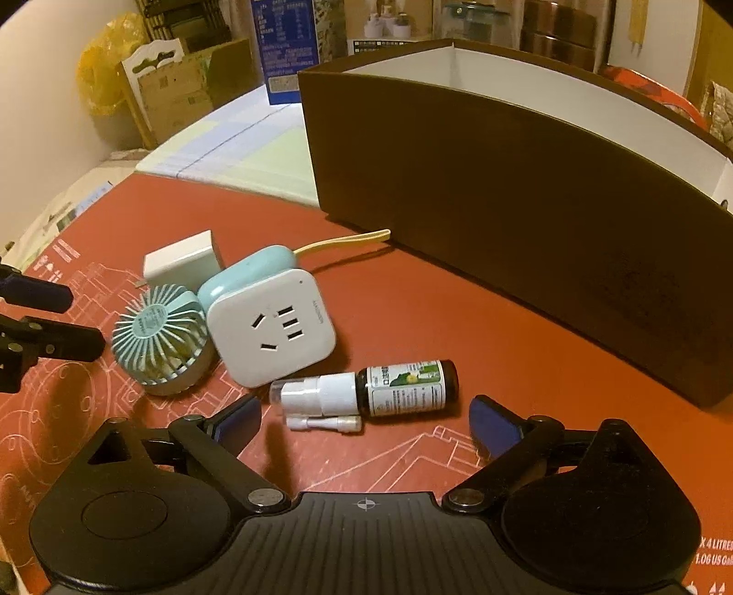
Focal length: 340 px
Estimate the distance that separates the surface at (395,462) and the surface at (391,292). 106 millimetres
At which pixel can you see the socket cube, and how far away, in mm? (270,327), 158 millimetres
